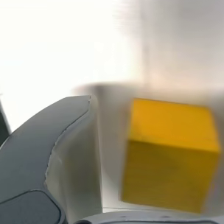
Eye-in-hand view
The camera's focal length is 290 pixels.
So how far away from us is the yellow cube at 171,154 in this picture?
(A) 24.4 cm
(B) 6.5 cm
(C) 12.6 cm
(C)
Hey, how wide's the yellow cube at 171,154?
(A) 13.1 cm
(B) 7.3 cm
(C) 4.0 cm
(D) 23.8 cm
(C)
